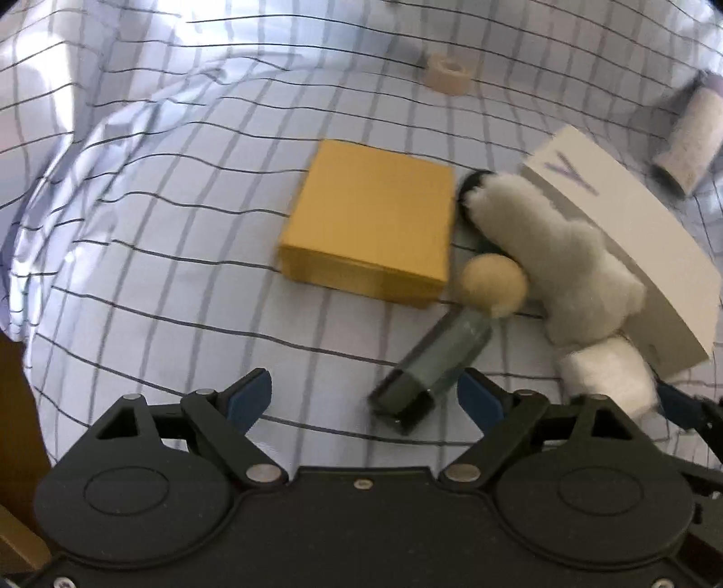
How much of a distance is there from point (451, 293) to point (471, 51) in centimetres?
29.0

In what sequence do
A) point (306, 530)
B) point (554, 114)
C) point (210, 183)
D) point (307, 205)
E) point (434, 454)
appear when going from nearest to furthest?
point (306, 530)
point (434, 454)
point (307, 205)
point (210, 183)
point (554, 114)

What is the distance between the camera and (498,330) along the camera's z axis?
0.608 ft

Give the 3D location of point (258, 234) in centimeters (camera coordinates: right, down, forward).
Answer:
(-6.6, -3.8, 19.9)

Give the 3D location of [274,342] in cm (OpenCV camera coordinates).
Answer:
(-4.7, 2.5, 17.1)

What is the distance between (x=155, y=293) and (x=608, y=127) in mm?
492

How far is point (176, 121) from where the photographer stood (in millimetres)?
241

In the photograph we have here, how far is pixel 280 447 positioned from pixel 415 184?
6.21 inches

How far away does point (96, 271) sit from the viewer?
0.177 metres

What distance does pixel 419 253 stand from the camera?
166 mm

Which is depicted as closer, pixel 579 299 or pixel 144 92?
pixel 579 299

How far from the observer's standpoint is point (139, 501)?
0.043 m

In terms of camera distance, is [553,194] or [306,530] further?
[553,194]

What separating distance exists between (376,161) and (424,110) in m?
0.134

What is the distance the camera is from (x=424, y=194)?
18.2cm

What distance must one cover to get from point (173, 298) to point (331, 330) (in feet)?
0.325

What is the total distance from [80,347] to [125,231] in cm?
8.5

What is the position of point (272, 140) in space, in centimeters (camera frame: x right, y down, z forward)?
(-7.4, -12.3, 24.1)

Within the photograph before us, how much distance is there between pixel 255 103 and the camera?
0.839 feet

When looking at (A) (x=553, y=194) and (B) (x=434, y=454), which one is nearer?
(B) (x=434, y=454)

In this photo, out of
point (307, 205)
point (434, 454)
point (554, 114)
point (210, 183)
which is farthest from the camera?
point (554, 114)

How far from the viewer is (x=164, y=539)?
3.7cm

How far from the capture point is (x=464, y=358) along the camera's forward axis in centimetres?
15.2
